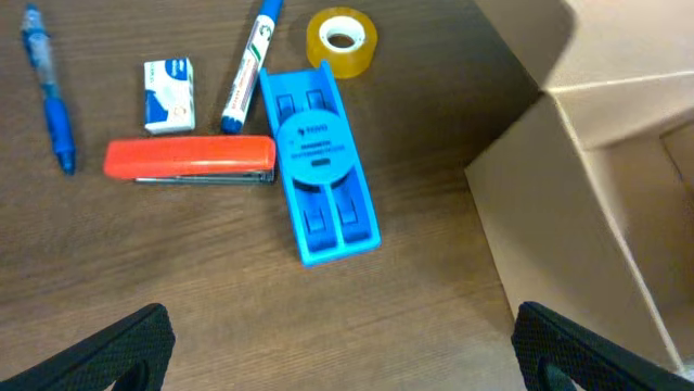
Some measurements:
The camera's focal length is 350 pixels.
Query: Which one's closer to my fingers, the blue pen or the small white packet?
Result: the small white packet
Query: How far ahead of the fingertips is the red stapler, measured along the gripper's pointing direction? Round it.
Result: 0.13 metres
Query: How far forward, along the gripper's axis, is the blue flat box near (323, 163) from the tips of the jaws? Round it.
Result: 0.15 metres
Query: Check whether the yellow tape roll sits less than 0.14 metres away from the jaw tips. Return a boolean.
Result: false
Query: What lateral correction lines the TCP up with the red stapler? Round it.
Result: left 0.09 metres
